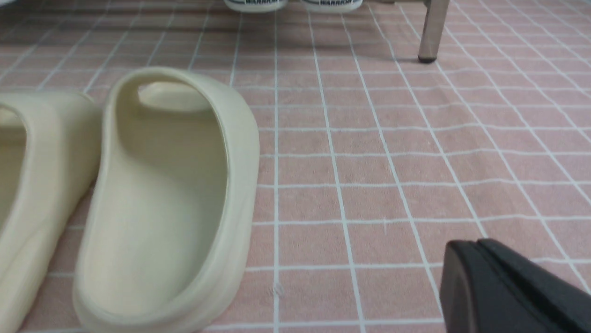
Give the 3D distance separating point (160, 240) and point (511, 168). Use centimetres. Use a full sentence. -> Between point (160, 240) and point (511, 168), the distance is 27.8 cm.
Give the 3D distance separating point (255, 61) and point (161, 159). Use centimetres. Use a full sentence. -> Between point (255, 61) and point (161, 159), the distance is 22.4 cm.
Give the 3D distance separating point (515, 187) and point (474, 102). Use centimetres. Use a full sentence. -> Between point (515, 187) and point (474, 102), the distance is 13.1 cm.
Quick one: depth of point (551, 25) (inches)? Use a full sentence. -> From the viewpoint of this photo, point (551, 25) is 23.7 in away.
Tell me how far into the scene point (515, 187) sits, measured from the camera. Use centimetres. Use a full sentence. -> From where the picture was taken, point (515, 187) is about 33.1 cm away.
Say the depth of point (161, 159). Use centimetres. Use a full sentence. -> The range from the camera to point (161, 159) is 31.9 cm.
